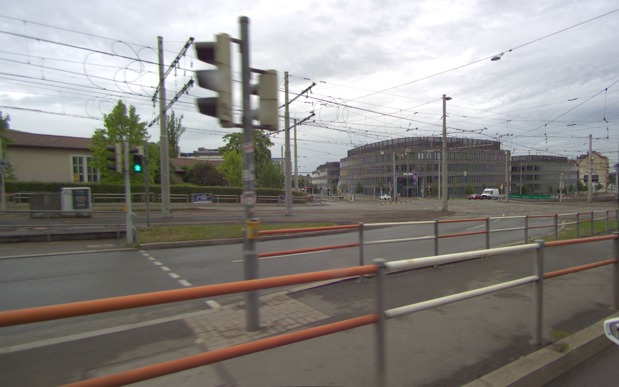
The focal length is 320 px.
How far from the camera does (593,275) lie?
6.02 meters

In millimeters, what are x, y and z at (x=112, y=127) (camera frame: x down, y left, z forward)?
(-6555, 19952, 31713)

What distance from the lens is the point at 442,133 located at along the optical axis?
30.0m

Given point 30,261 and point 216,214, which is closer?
point 30,261

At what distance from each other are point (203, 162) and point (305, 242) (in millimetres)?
49310

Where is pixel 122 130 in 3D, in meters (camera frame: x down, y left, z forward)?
(-6.55, 19.62, 32.89)

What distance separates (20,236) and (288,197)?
1376cm

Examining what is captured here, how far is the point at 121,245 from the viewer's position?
940cm

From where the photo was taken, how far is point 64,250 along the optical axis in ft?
27.9

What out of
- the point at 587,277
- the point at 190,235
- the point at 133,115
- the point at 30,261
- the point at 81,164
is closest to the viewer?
the point at 587,277

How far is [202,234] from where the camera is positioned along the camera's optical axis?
11.0 metres

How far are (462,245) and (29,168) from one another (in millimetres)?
50182

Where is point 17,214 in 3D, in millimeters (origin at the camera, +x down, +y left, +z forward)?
(820, 13528, 14602)

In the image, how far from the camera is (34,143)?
4003cm

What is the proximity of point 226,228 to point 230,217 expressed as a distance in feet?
15.2

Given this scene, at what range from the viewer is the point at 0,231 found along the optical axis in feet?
32.5

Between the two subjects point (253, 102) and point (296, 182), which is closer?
point (253, 102)

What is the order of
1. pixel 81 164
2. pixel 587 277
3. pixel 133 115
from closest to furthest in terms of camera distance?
pixel 587 277, pixel 133 115, pixel 81 164

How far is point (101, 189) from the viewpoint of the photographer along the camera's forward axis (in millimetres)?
30461

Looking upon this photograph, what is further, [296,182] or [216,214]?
[296,182]

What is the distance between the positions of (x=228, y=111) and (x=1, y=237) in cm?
1044

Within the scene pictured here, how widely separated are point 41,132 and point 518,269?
5614 cm

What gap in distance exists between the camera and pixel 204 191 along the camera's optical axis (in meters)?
32.6
